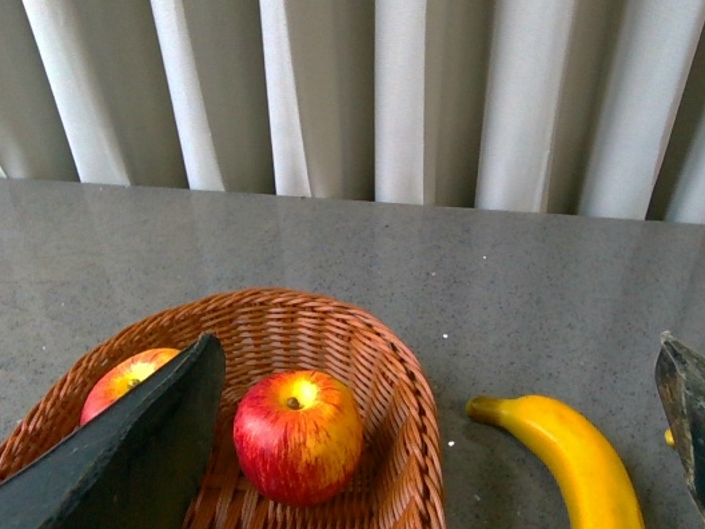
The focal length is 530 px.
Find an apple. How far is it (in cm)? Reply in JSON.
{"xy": [297, 421], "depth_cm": 28.7}
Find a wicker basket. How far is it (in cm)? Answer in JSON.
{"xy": [273, 330], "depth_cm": 40.5}
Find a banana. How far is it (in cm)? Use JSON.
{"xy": [581, 460], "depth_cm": 32.7}
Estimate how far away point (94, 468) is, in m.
0.065
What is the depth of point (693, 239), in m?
0.625
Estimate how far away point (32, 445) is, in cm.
30.2
